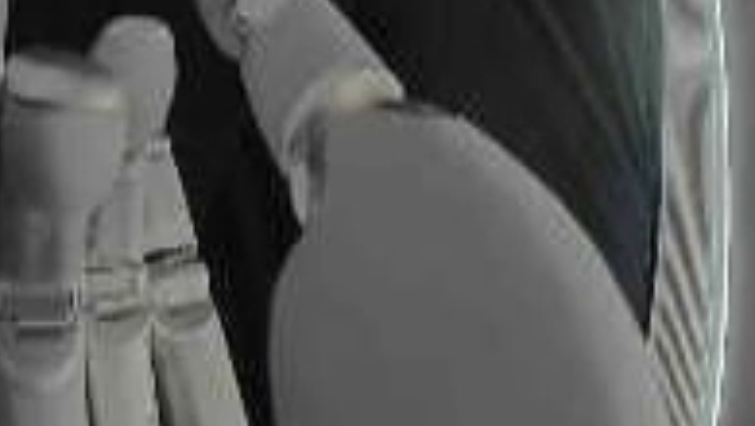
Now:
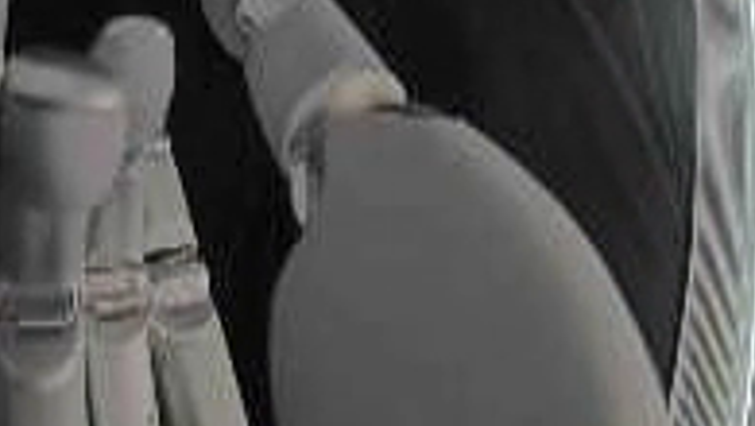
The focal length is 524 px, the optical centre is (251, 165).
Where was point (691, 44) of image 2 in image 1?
[656, 43]
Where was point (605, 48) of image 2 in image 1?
[569, 49]
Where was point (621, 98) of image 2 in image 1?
[585, 99]
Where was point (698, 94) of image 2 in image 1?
[663, 93]
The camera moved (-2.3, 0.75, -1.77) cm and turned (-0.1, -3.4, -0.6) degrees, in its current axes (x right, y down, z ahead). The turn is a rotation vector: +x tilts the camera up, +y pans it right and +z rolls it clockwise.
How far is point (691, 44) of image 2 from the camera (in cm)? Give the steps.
Match in image 1: (656, 43)
Lens distortion: too large to triangulate
Depth ≈ 145.5 cm
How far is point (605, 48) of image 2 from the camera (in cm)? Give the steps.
Match in image 1: (569, 49)
Lens distortion: too large to triangulate
Depth ≈ 112.0 cm
